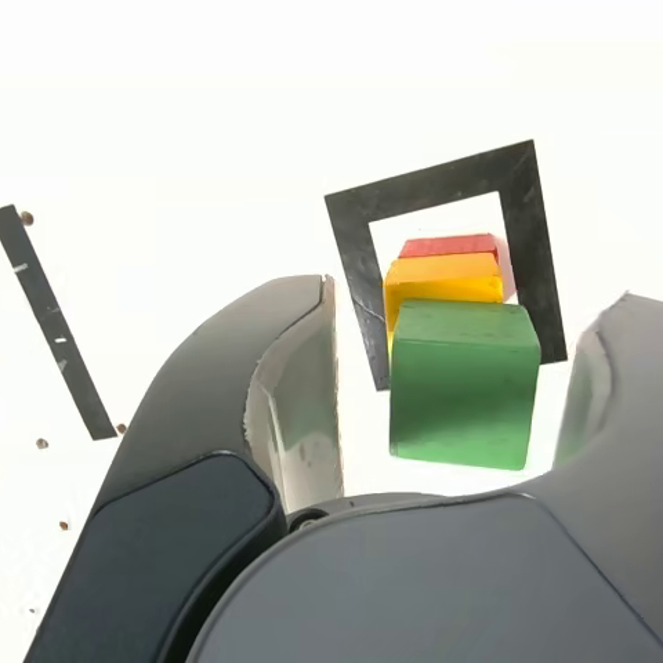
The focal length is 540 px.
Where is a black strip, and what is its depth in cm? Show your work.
Position in the image: (11, 234)
Endpoints: (0, 209), (106, 438)
Size in the image = √((106 - 0)² + (438 - 209)²) = 252 px
Actual size ≈ 14.9 cm
Distance = focal length × actual size / size in the image = 540 × 14.9 / 252 = 31.9 cm
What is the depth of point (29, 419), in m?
0.350
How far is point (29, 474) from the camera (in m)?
0.368
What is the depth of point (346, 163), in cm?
25.4
